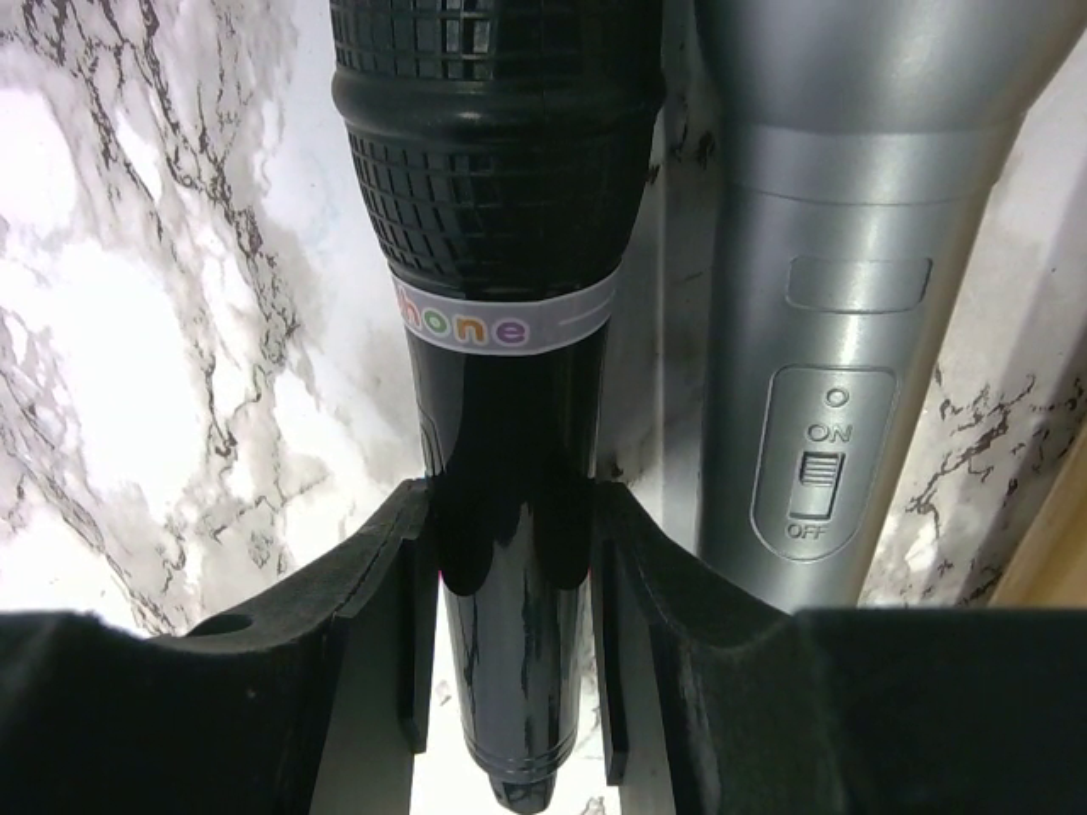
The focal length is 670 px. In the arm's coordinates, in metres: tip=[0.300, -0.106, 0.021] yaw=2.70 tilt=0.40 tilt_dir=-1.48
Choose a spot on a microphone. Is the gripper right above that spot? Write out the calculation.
Microphone: pixel (500, 118)
Going straight down, the gripper lands at: (520, 499)
Error right in the image ≈ 0.009 m, ignoring height (the point only appears left of the landing spot because of the viewpoint)
Error up in the image ≈ 0.083 m
Image right, in the arm's axes = (cos(yaw), sin(yaw)) = (cos(2.70), sin(2.70)) = (-0.904, 0.427)
Image up, in the arm's axes = (-sin(yaw), cos(yaw)) = (-0.427, -0.904)
Move = error right * image right + error up * image up = 0.009 * (-0.904, 0.427) + 0.083 * (-0.427, -0.904) = (-0.044, -0.071) m
Target = tip + move = (0.300, -0.106) + (-0.044, -0.071) = (0.256, -0.177) m
Length of the move = sqrt((-0.044)^2 + (-0.071)^2) = 0.084 m
Lined up (within 0.02 m)? 0.084 >= 0.02, so no
